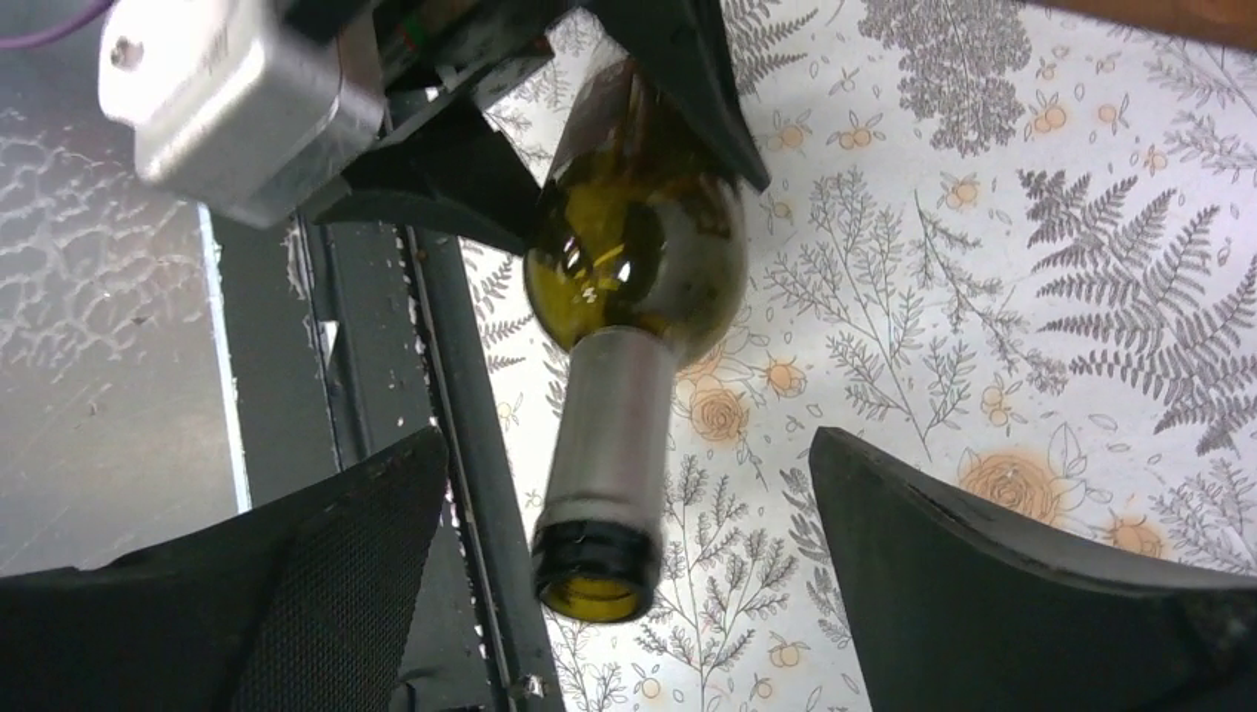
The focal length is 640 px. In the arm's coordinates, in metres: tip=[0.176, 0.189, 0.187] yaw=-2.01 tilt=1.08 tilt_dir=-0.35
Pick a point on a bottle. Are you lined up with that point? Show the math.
Bottle: at (635, 263)
Going straight down, the gripper lands at: (631, 442)
Offset right in the picture ≈ -0.003 m
Offset up in the picture ≈ 0.051 m
Picture right, in the arm's axes = (cos(yaw), sin(yaw)) = (cos(-2.01), sin(-2.01)) = (-0.425, -0.905)
Picture up, in the arm's axes = (-sin(yaw), cos(yaw)) = (0.905, -0.425)
Move = offset right × picture right + offset up × picture up = -0.003 × (-0.425, -0.905) + 0.051 × (0.905, -0.425) = (0.047, -0.019) m
New position = tip + move = (0.176, 0.189) + (0.047, -0.019) = (0.223, 0.170) m
Length of the move = √(0.047² + (-0.019)²) = 0.051 m
Lined up (within 0.02 m)? 0.051 ≥ 0.02, so no
